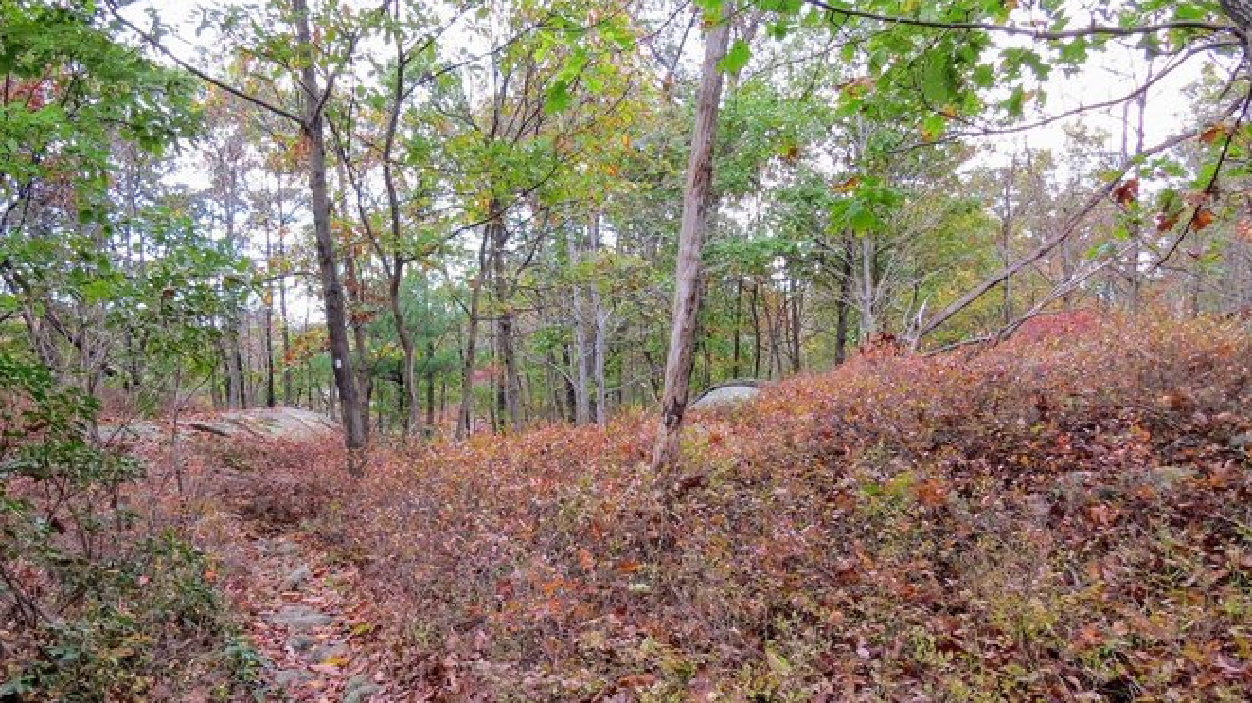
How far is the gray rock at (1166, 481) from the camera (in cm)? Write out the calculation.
Edges: (1141, 478), (1196, 476)
Real span ≈ 38.5 cm
Apparent span = √((1196 − 1141)² + (478 − 476)²) = 55 px
Focal length ≈ 710 px
Depth = focal length × real span / apparent span = 710 × 38.5 / 55 = 497.0 cm
